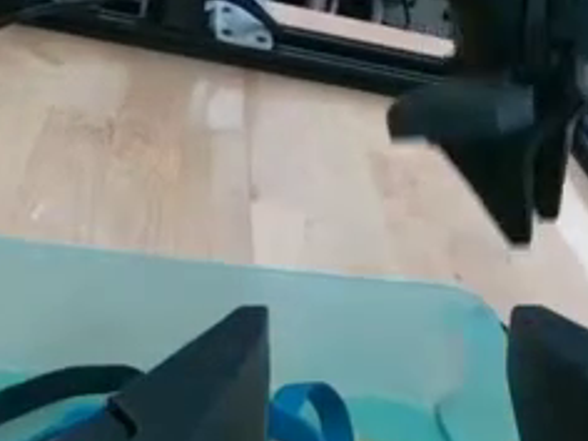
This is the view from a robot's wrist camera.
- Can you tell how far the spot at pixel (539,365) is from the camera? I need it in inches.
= 3.7
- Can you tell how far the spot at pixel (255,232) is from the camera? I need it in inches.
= 19.8
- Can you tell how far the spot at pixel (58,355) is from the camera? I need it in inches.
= 14.4
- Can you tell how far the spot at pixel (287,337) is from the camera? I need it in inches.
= 15.1
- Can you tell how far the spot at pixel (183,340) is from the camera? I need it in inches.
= 14.7
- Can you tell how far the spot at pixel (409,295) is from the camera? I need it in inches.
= 14.9
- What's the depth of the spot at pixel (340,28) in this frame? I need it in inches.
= 31.6
